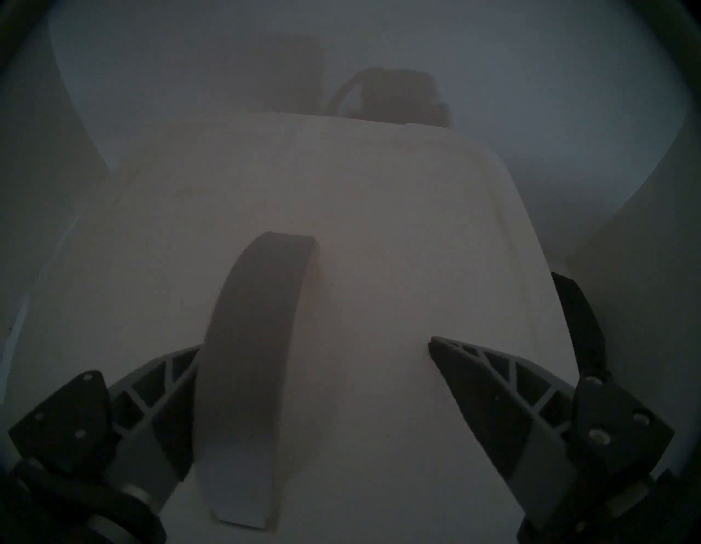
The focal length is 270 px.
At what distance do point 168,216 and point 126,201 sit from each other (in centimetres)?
3.8

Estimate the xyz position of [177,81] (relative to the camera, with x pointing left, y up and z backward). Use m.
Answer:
(0.235, 0.260, -0.317)

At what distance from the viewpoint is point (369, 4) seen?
0.728 feet

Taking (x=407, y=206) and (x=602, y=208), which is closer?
(x=407, y=206)

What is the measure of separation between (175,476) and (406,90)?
14.64 inches

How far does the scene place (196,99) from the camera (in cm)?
34.0

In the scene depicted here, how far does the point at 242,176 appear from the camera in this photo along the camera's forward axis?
0.172 metres

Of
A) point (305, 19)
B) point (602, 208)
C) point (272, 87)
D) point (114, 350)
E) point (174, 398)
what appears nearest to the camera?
point (174, 398)

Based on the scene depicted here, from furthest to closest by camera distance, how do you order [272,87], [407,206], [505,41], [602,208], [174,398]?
[602,208], [272,87], [505,41], [407,206], [174,398]

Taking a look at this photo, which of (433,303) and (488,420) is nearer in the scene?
(488,420)

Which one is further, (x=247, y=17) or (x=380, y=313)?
(x=247, y=17)

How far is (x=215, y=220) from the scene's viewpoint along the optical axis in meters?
0.151

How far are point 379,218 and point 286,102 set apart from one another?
0.273 meters

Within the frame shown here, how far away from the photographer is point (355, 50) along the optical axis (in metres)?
0.265

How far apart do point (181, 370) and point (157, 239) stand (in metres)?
0.096

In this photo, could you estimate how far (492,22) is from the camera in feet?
0.684

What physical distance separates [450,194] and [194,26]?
1.168 ft

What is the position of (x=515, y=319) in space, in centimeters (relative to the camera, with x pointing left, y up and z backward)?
(-8.6, -2.6, -12.8)

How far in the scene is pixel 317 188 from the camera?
0.171 metres

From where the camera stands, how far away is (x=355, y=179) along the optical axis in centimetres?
17.6

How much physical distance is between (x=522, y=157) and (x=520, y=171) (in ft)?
0.075

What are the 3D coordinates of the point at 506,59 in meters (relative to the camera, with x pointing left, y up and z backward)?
(-0.170, 0.221, -0.236)

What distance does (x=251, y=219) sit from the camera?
153 mm
